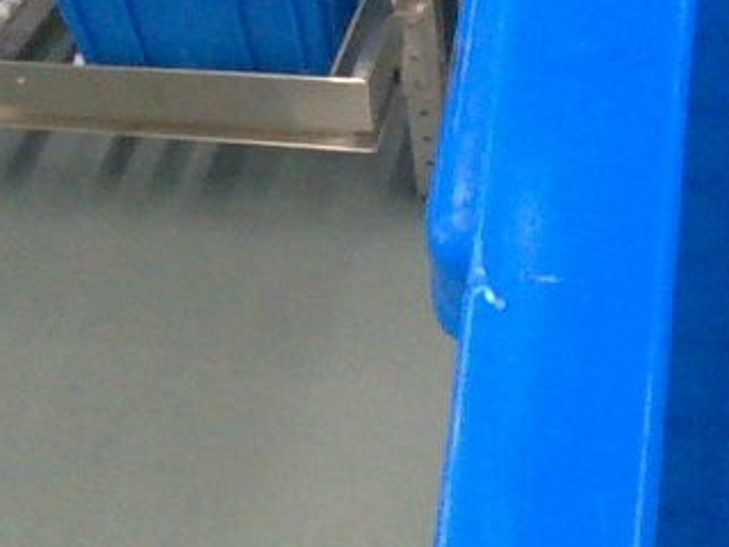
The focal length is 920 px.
In camera coordinates, the surface at 598,461 has a depth of sixty-five millimetres.
Measured from the camera, the surface at 295,39 is one thousand one hundred forty-eight millimetres away.
Relative to the camera, the surface at 705,406 is deeper than the surface at 586,327 by one hundred forty-five millimetres.
The range from the camera to the surface at 716,545 is two hundred two millimetres.
The surface at 550,258 has a depth from the camera of seventy millimetres.
